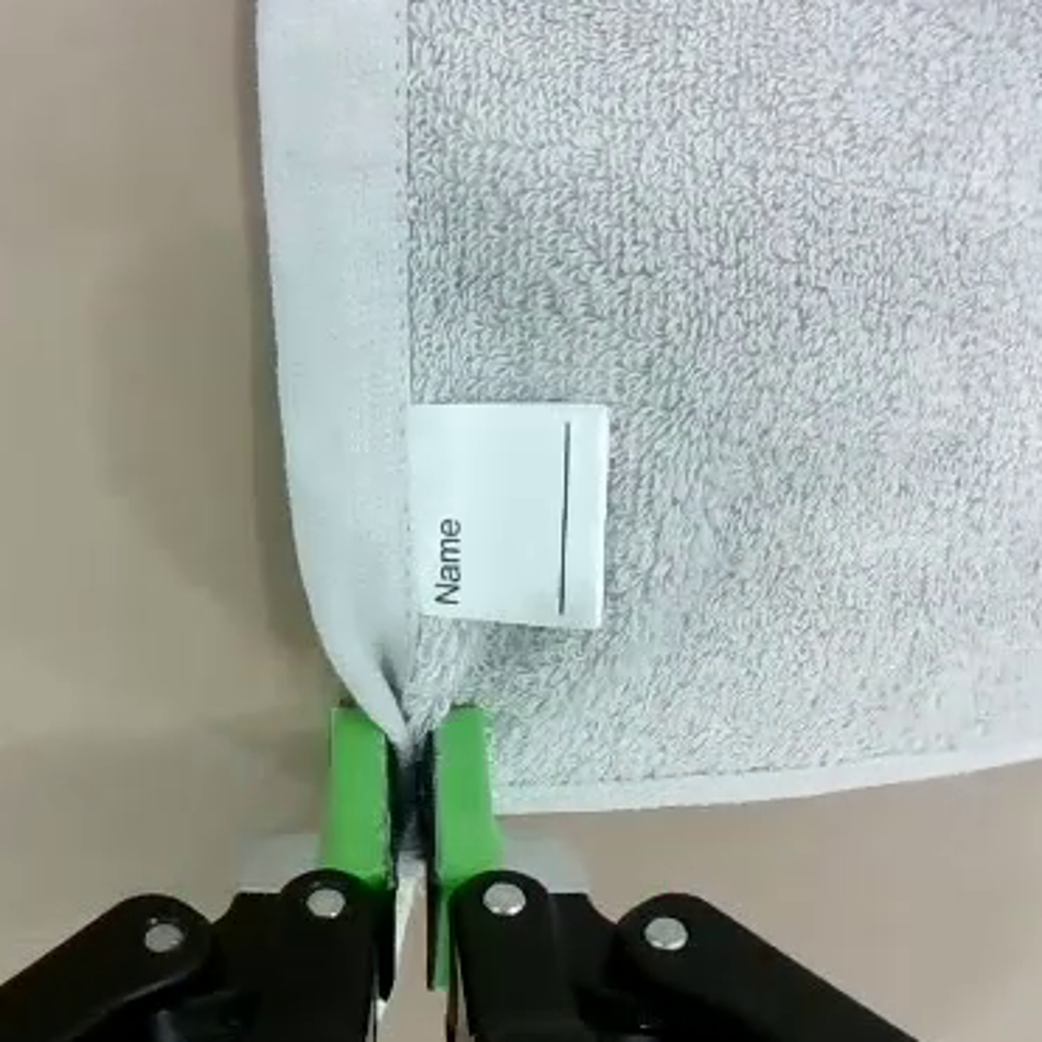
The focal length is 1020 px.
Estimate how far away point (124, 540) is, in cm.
14.1
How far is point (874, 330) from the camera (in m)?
0.14
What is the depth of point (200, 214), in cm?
12.4
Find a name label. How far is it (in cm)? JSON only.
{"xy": [509, 515], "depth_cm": 14.2}
